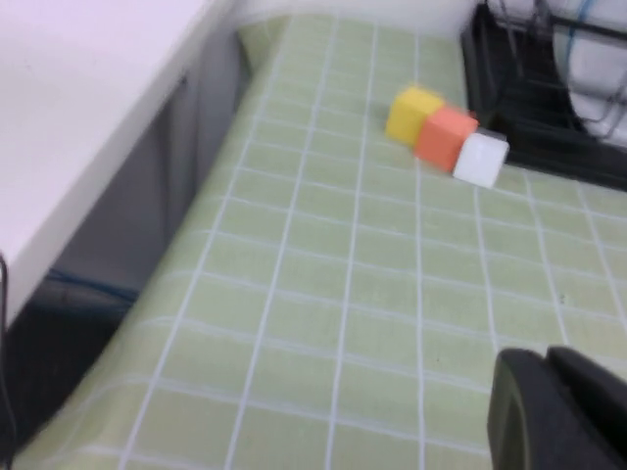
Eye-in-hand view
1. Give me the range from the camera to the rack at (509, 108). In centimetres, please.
54.4 centimetres.
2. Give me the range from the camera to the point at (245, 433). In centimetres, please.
29.7 centimetres.
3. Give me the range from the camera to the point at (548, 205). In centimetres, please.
49.6 centimetres.
